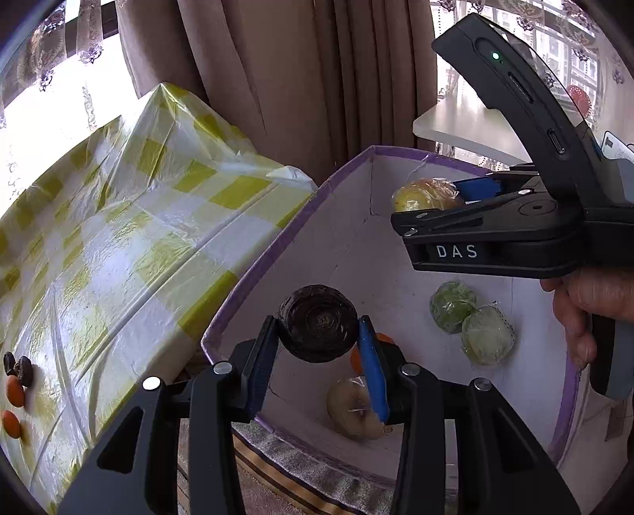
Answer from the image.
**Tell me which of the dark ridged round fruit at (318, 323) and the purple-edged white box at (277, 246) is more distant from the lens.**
purple-edged white box

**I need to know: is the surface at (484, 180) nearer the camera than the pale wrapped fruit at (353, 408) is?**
yes

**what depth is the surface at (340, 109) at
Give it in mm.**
697

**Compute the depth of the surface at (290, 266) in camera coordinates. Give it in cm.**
21.3

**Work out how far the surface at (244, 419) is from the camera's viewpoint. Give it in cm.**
6.3

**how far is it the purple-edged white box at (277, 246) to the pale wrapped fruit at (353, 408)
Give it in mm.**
147

